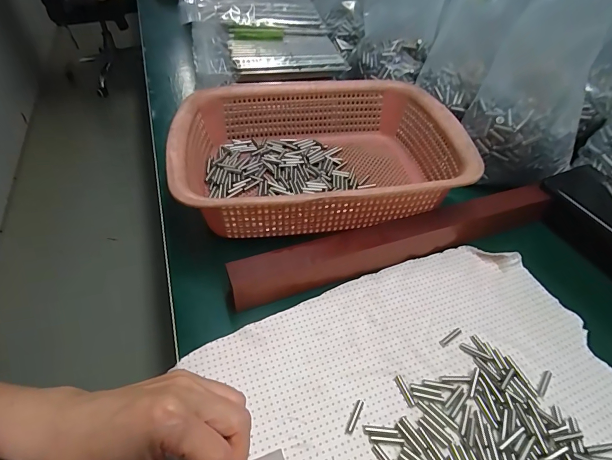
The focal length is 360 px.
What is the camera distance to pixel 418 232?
1.092 ft

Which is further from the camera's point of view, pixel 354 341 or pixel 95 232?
pixel 95 232

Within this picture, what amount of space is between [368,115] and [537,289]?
0.947 ft

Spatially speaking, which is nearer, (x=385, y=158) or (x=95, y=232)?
(x=385, y=158)

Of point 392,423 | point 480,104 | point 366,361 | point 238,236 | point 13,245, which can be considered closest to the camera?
point 392,423

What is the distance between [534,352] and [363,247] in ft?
0.536

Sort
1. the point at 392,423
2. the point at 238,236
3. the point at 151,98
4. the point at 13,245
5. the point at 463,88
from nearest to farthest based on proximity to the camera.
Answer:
the point at 392,423, the point at 238,236, the point at 463,88, the point at 151,98, the point at 13,245

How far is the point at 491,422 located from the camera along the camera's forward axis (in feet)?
0.829

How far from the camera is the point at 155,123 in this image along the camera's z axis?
0.529m

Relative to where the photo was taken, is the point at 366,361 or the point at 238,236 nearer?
the point at 366,361

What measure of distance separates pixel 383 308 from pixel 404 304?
2.1 cm

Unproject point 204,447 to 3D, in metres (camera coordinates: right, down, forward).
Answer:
(-0.053, 0.114, 0.187)

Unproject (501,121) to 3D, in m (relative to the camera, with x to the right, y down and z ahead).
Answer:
(0.213, -0.118, 0.388)

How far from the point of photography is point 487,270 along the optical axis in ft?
1.163

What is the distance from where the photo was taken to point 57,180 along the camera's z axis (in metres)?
1.600

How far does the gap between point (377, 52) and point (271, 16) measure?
0.526 ft

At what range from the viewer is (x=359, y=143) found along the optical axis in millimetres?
490

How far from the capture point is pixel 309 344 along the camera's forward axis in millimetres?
289

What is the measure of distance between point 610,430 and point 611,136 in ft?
1.059

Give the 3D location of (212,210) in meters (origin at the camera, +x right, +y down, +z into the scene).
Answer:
(-0.083, -0.017, 0.315)

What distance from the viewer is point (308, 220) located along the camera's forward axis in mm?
340

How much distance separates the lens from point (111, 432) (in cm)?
18.4

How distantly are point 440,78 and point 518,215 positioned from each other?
0.216 meters
